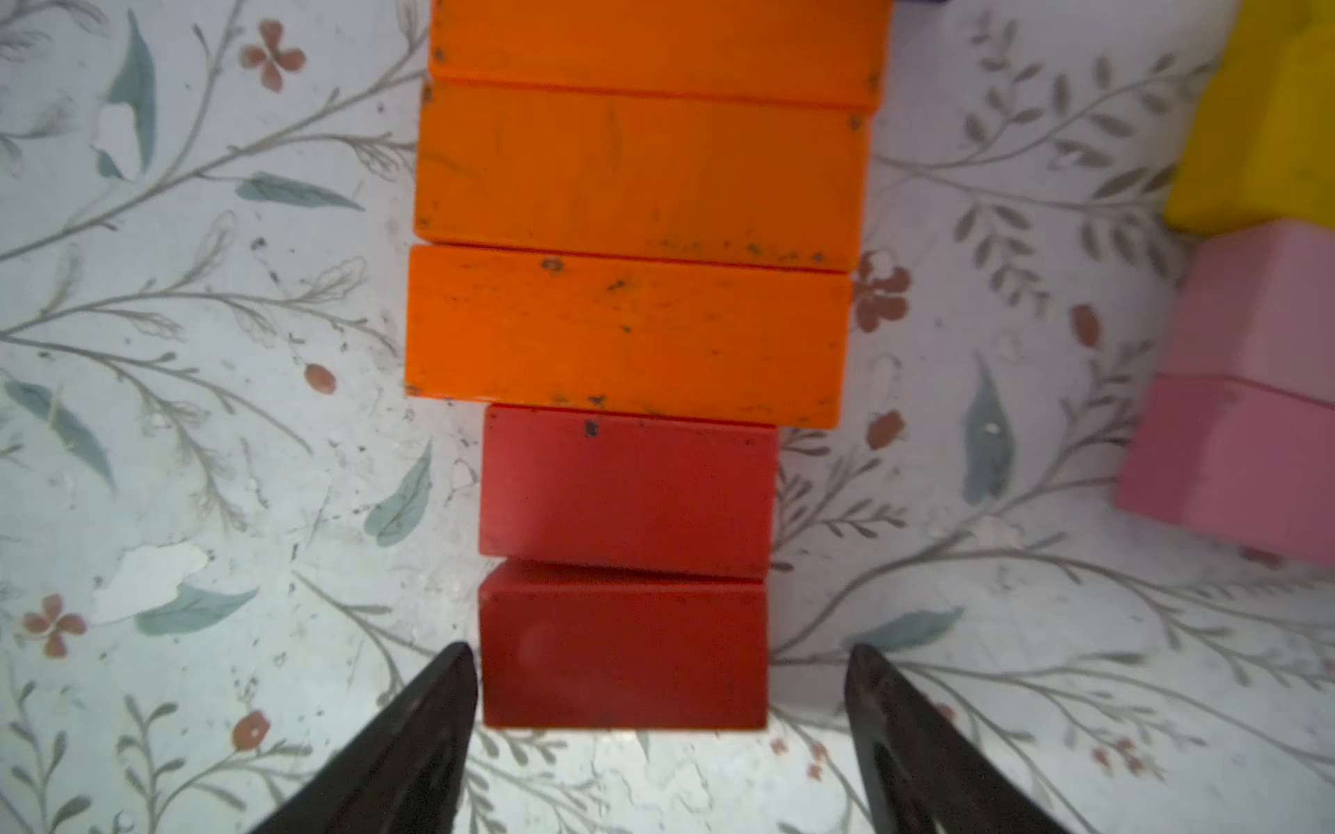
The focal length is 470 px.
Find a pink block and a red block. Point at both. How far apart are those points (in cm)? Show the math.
Pink block: pixel (1207, 444), depth ≈ 9.2 cm
Red block: pixel (605, 491), depth ≈ 9.6 cm
Difference across the image ≈ 12.0 cm
Depth difference = 9.6 − 9.2 = 0.4 cm
Straight-line distance = √(difference across the image² + depth difference²) = √(12.0² + 0.4²) = 12.0 cm
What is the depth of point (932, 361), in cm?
10.6
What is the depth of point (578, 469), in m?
0.096
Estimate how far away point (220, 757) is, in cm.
11.7
